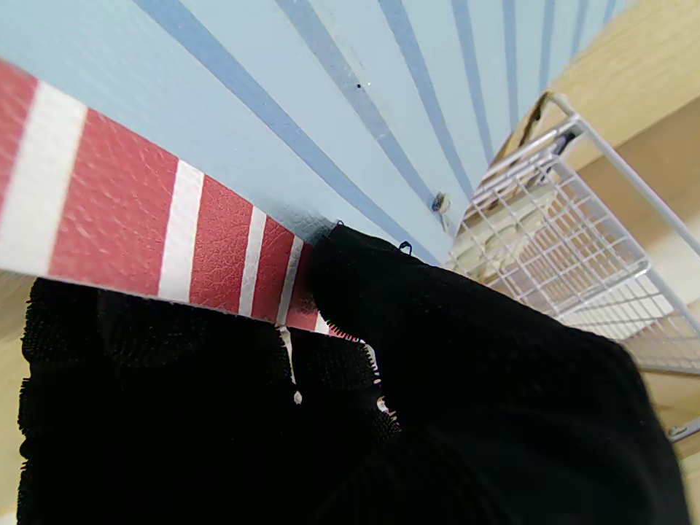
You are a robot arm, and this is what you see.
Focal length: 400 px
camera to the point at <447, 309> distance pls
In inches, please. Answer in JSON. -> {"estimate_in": 2.8}
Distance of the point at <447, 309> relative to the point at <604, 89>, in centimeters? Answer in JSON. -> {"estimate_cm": 28.9}
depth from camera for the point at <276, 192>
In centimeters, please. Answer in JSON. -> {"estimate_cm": 9.4}
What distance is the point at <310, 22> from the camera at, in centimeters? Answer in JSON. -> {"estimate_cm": 8.5}
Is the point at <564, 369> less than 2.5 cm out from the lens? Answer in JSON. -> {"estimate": false}
